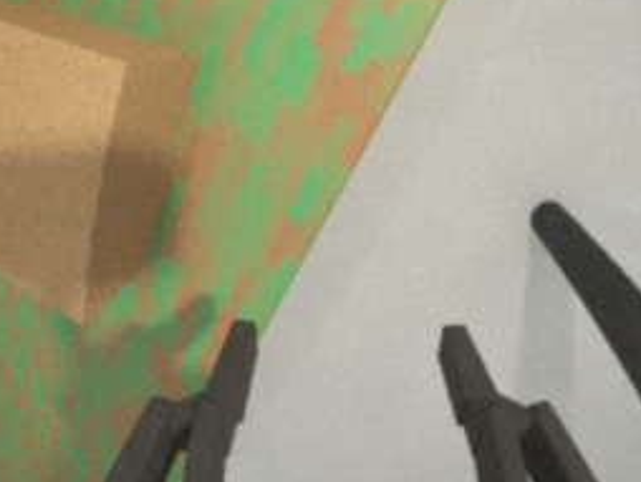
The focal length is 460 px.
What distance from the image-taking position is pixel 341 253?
1077 millimetres

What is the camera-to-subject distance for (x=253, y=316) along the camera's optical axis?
0.26 metres

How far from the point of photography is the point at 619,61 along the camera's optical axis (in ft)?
2.62

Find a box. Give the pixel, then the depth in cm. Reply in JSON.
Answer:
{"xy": [29, 137], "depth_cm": 15.9}

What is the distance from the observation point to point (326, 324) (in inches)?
45.76

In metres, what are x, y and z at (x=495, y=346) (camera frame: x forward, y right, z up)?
(1.117, 0.454, -0.281)

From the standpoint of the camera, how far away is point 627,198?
35.87 inches

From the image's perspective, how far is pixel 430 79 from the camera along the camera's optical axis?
0.89 meters

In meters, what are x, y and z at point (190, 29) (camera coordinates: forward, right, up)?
(0.198, -0.063, 0.101)

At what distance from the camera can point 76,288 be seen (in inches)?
7.23

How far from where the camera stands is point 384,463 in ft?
4.42
